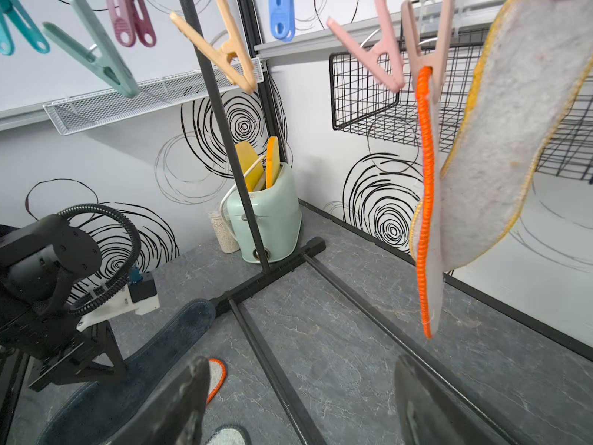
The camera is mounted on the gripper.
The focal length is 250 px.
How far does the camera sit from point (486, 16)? 11.3 inches
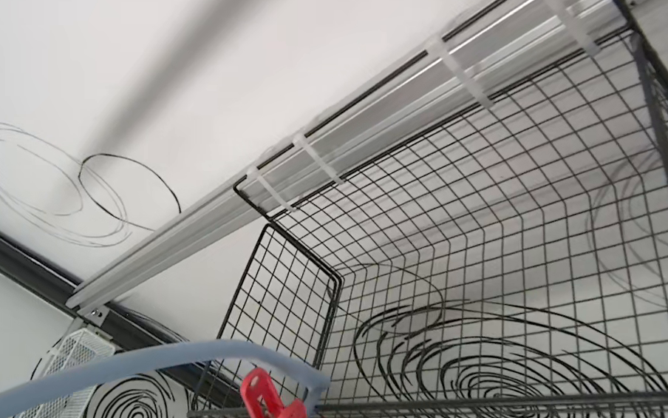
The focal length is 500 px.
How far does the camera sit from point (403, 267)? 18.9 inches
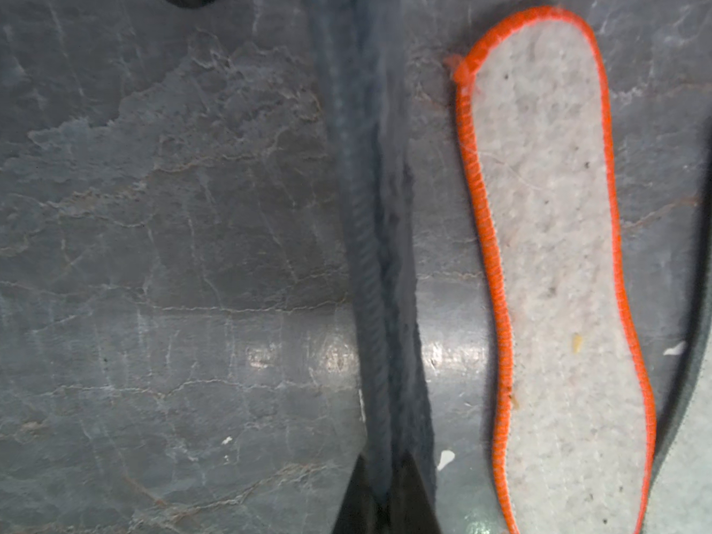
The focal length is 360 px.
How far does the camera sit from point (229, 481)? 6.5 inches
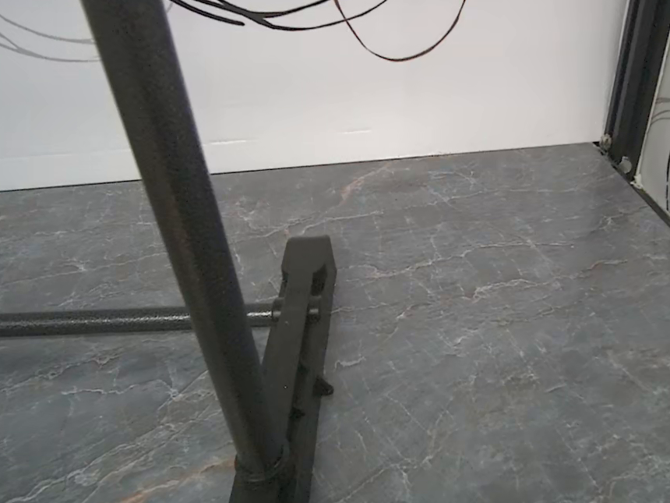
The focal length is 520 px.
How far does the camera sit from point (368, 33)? 18.7 inches
